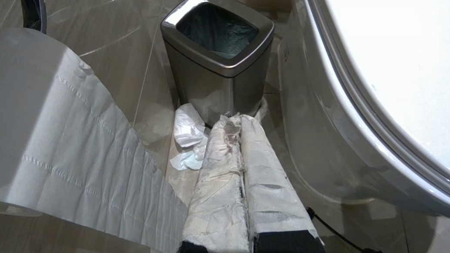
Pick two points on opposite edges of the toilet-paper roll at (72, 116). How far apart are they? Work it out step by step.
Actual size ≈ 10.3 cm
Endpoints: (49, 214), (85, 63)
Apparent size = sqrt((85 - 49)^2 + (214 - 63)^2) = 155 px
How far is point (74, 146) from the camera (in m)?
0.189
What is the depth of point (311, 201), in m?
0.720
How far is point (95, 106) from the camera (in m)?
0.213
